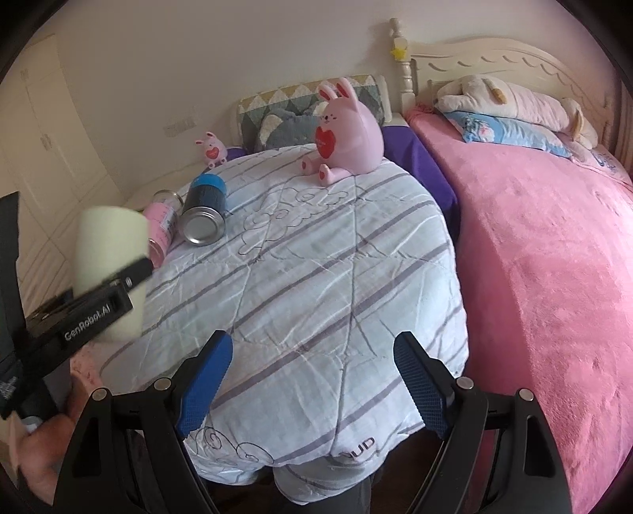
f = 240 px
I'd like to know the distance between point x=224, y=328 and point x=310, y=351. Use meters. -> 0.087 m.
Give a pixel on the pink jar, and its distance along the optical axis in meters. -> x=160, y=225, 0.297 m
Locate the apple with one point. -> Not in frame.
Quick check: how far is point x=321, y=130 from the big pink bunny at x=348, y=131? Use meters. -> 0.050 m.
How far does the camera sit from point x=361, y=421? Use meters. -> 0.150 m.
